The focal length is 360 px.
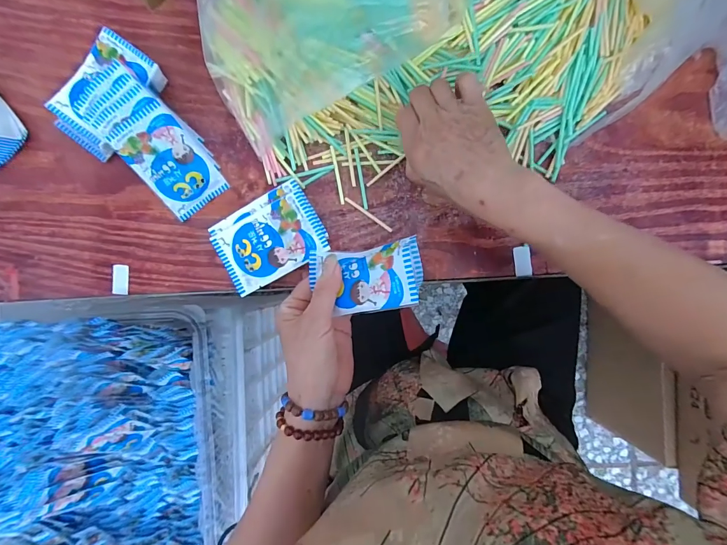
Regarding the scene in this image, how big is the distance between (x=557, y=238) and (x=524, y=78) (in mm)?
195

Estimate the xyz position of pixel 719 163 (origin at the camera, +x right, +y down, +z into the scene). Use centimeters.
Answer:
(37.2, -11.4, 37.8)

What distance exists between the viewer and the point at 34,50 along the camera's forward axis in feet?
1.325

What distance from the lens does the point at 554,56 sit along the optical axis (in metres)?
0.367

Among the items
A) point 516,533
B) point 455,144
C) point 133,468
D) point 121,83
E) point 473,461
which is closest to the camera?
point 516,533

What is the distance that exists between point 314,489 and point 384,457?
0.069 metres

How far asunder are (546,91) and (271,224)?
31.4 cm

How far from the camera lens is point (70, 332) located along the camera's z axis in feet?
1.498

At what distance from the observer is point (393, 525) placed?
22.0 cm

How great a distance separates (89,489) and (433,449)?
532 mm

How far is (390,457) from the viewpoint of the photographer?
0.302m

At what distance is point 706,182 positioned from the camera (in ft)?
1.238

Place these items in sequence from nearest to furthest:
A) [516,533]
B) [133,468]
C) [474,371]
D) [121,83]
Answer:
1. [516,533]
2. [121,83]
3. [474,371]
4. [133,468]

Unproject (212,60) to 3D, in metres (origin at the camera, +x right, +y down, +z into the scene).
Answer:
(-0.151, -0.212, 0.360)

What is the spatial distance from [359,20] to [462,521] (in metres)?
0.414

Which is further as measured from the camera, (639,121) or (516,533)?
(639,121)

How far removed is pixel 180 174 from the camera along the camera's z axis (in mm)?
380

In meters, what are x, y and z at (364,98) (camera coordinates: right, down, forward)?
(0.001, -0.183, 0.379)

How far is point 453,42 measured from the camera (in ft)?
1.213

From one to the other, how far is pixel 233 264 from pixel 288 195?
91 millimetres

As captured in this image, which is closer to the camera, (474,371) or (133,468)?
(474,371)

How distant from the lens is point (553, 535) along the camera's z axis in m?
0.181

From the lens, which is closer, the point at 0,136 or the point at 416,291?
the point at 416,291
